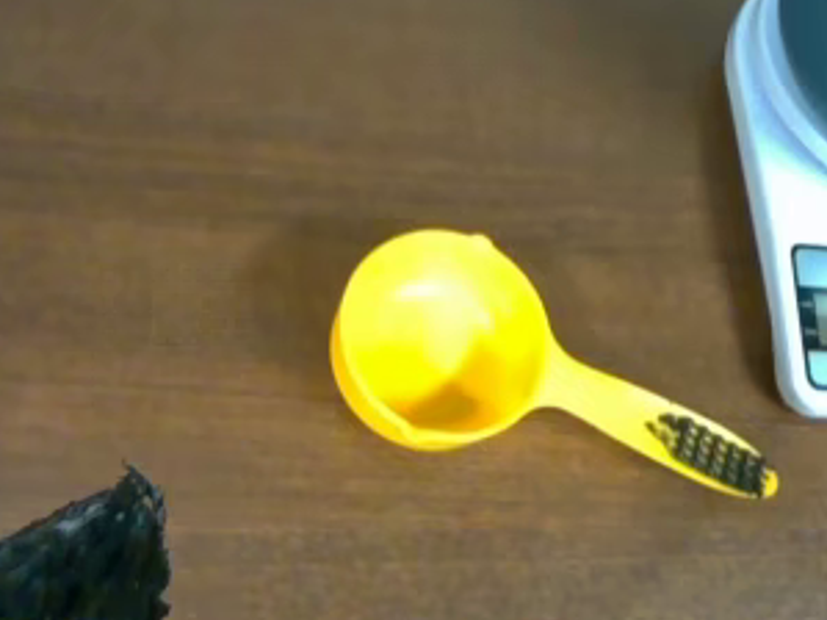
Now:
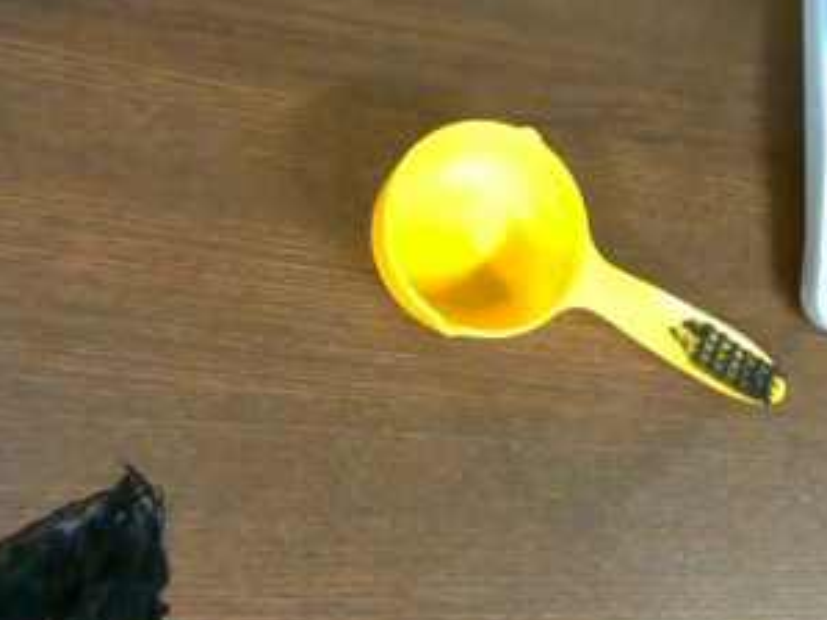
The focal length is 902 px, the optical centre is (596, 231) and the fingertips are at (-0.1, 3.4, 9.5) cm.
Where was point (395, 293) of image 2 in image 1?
[357, 409]
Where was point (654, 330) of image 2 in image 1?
[630, 426]
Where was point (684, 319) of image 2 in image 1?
[660, 413]
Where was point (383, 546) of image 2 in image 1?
out of view
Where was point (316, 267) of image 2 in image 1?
[277, 399]
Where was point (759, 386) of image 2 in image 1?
[749, 479]
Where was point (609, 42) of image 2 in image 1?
[553, 167]
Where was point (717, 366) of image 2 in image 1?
[702, 461]
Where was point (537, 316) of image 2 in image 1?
[507, 418]
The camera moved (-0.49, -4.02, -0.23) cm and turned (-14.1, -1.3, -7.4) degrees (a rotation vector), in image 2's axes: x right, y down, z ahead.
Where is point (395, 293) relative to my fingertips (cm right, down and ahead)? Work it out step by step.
Match in image 1: (357, 409)
Lens distortion: small
Without the rotation = (357, 409) rotated by (14.1, 1.3, 7.4) degrees = (376, 155)
Disparity in y = 155 - 293 = -138 px
Pixels from centre = 155 - 231 = -76 px
Depth = (focal length * move down - pixels from centre * move ahead) / disparity = (902 * (-4.02) - (-76) * (-0.23)) / (-138) = (-3626.04 - 17.48) / (-138) = -3643.52 / (-138) = 26.4 cm
Right of the camera = (x - centre x) * depth / focal length = (395 - 596) * 26.4 / 902 = -5.9 cm
Down from the camera = (y - centre y) * depth / focal length = (293 - 231) * 26.4 / 902 = 1.8 cm
From the fingertips = (right, down, depth) - fingertips = (-5.9, 1.8, 26.4) - (-0.1, 3.4, 9.5) = (-5.8, -1.6, 16.9) cm
Is that point where the fingertips would close? no
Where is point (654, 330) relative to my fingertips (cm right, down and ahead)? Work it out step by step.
Match in image 1: (630, 426)
Lens distortion: small
Without the rotation = (630, 426) rotated by (14.1, 1.3, 7.4) degrees = (639, 206)
Disparity in y = 206 - 330 = -124 px
Pixels from centre = 206 - 231 = -25 px
Depth = (focal length * move down - pixels from centre * move ahead) / disparity = (902 * (-4.02) - (-25) * (-0.23)) / (-124) = (-3626.04 - 5.75) / (-124) = -3631.79 / (-124) = 29.3 cm
Right of the camera = (x - centre x) * depth / focal length = (654 - 596) * 29.3 / 902 = 1.9 cm
Down from the camera = (y - centre y) * depth / focal length = (330 - 231) * 29.3 / 902 = 3.2 cm
From the fingertips = (right, down, depth) - fingertips = (1.9, 3.2, 29.3) - (-0.1, 3.4, 9.5) = (2.0, -0.2, 19.8) cm
Is that point where the fingertips would close? no
